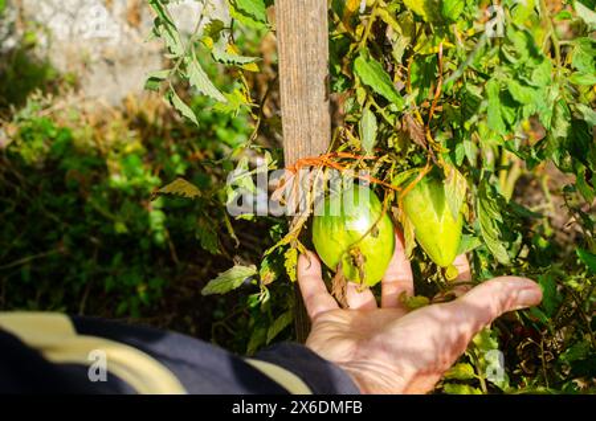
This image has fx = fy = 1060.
<question>width of the green tomato at (354, 234)?</question>
<answer>About 6.0 cm</answer>
<question>What size is the green leaf at (492, 221) along its longest edge?</question>
<answer>About 6.5 cm</answer>
<question>Can you estimate how long the sunlit leaf at (229, 280) is?</question>
<answer>About 5.0 cm</answer>
<question>What's the depth of the green tomato at (354, 234) in this frame?</question>
<answer>About 79.3 cm</answer>
<question>Tell me the distance between the green leaf at (492, 221) and the sunlit leaf at (229, 280).</question>
<answer>About 22.0 cm</answer>
